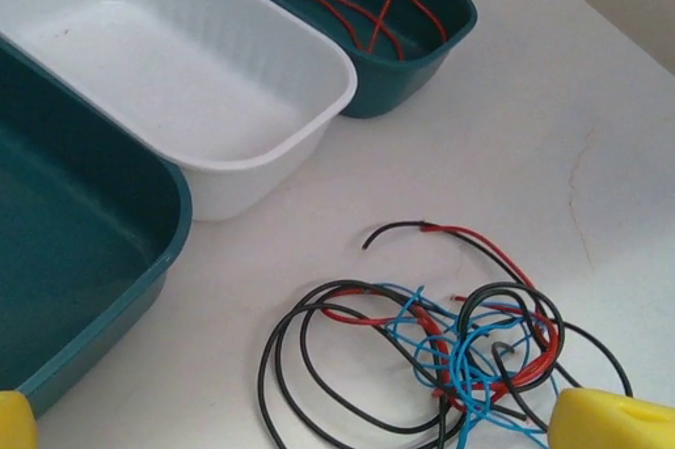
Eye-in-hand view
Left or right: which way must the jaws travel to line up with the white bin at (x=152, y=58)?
left
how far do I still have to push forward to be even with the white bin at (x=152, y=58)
about 13.3 inches
